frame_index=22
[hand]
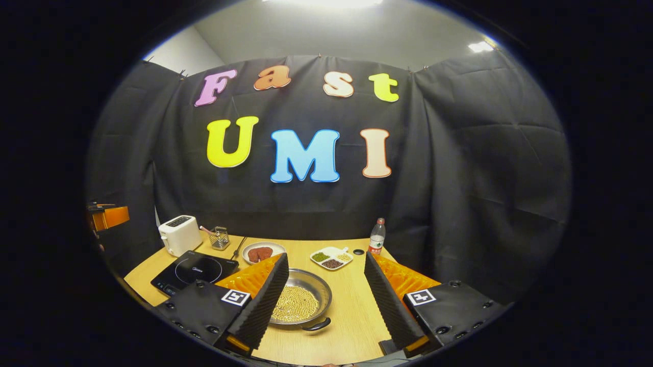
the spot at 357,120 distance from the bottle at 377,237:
674mm.
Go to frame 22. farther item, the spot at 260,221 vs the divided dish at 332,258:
The spot at 260,221.
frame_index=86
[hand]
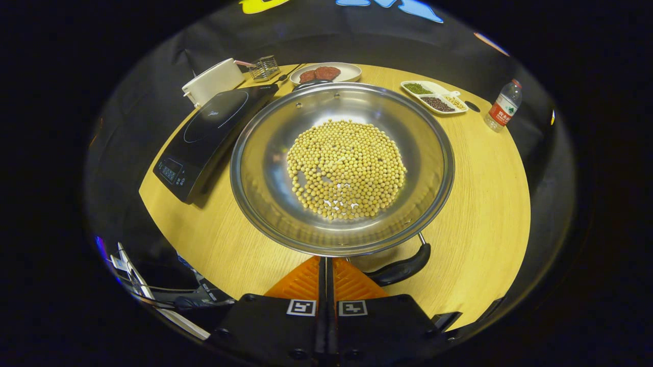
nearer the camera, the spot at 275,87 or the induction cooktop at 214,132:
The induction cooktop at 214,132.
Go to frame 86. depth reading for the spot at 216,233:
213mm.
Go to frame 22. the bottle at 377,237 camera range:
619mm.
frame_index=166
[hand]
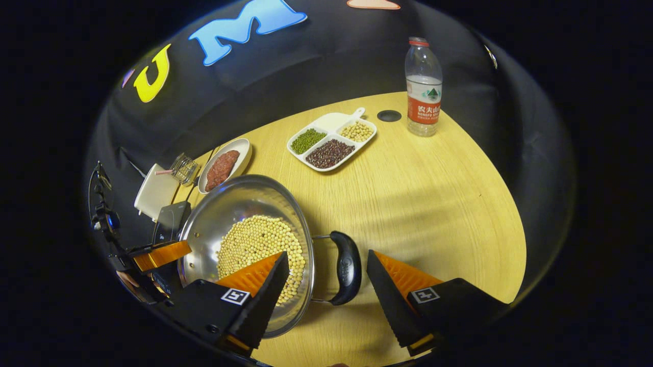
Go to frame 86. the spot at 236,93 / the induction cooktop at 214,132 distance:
178mm.
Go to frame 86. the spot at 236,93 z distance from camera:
315mm.
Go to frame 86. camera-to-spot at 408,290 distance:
150mm.
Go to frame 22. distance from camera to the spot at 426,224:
830mm.
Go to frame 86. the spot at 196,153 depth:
227mm.
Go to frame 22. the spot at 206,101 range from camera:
705mm.
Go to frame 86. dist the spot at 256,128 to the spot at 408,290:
310mm.
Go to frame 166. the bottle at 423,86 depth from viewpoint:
167mm.
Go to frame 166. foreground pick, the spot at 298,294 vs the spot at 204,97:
The spot at 298,294.
